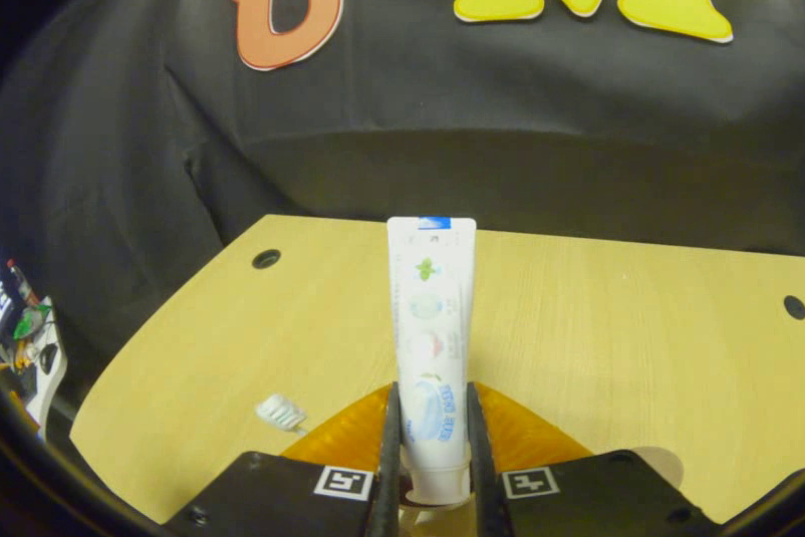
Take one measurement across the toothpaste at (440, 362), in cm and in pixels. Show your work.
Actual size: about 2.7 cm
Edges: (396, 362), (467, 362)
Size in pixels = 467 - 396 = 71 px
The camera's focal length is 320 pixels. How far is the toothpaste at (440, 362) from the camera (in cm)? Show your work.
Distance = focal length * actual size / size in pixels = 320 * 2.7 / 71 = 12.2 cm
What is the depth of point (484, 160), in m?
0.42
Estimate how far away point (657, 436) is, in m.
0.18
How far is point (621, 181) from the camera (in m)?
0.37
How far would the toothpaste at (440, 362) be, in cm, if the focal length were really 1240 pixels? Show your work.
Distance = focal length * actual size / size in pixels = 1240 * 2.7 / 71 = 47.2 cm
